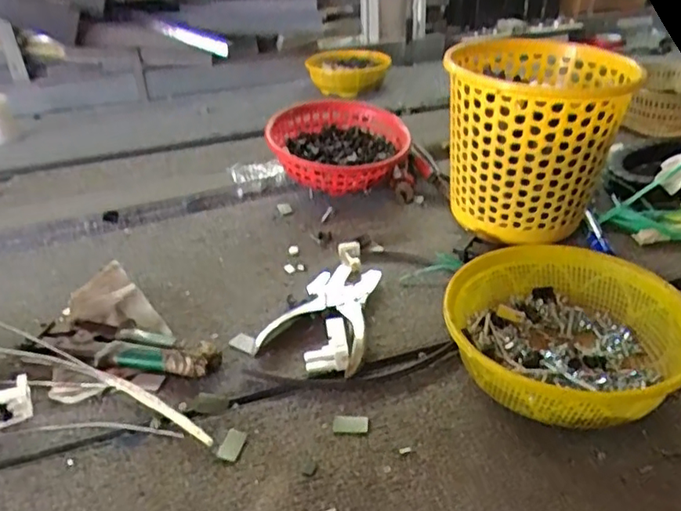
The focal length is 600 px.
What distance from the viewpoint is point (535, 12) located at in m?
2.30

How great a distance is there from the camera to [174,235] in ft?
2.55

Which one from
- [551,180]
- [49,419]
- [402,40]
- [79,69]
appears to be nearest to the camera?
[49,419]

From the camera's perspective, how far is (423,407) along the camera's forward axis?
1.623ft

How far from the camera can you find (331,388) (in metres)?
0.51

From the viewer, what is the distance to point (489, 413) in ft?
1.59

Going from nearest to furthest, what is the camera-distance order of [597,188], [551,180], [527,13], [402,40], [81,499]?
[81,499] → [551,180] → [597,188] → [402,40] → [527,13]

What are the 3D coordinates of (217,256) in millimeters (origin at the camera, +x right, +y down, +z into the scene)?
(-150, 1, 732)

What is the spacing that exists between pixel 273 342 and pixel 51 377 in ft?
0.67

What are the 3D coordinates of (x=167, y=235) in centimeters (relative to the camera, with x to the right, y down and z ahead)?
(-22.5, -2.6, 77.8)

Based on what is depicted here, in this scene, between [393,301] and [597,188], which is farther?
[597,188]

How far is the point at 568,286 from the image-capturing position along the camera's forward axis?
0.58 meters

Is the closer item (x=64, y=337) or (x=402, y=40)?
(x=64, y=337)

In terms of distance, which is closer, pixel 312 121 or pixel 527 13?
pixel 312 121

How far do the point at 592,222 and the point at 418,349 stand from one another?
0.994 feet

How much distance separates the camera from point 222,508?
0.42 m

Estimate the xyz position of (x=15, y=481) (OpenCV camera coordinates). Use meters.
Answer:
(-0.244, 0.170, 0.449)

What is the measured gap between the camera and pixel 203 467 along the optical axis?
451mm

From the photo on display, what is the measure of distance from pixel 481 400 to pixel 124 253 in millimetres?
465

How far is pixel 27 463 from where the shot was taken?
46.5cm

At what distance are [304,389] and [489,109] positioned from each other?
1.098ft

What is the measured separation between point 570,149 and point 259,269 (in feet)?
1.17

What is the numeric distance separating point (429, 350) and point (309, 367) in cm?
11.3
